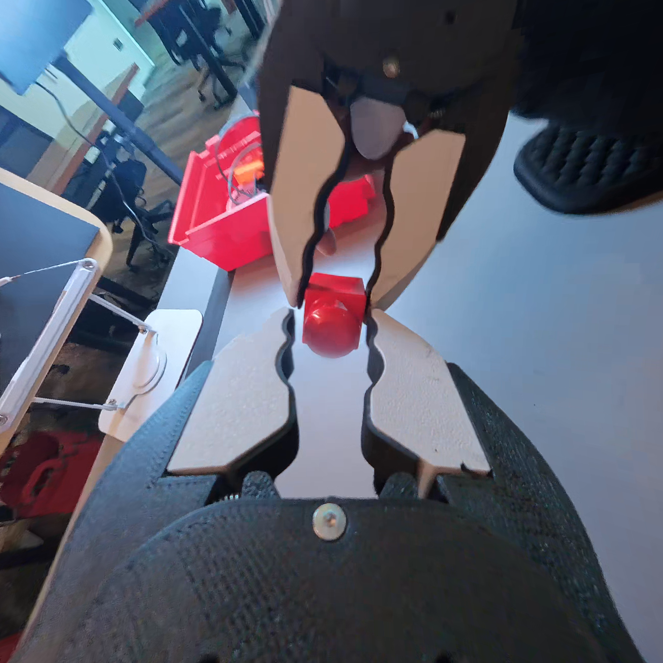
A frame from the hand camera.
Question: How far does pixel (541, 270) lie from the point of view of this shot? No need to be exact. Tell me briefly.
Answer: Depth: 27 cm.

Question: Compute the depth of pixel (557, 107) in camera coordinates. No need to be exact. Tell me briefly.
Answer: About 20 cm.

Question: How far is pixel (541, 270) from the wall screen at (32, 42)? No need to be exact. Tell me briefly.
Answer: About 74 cm, straight-line.

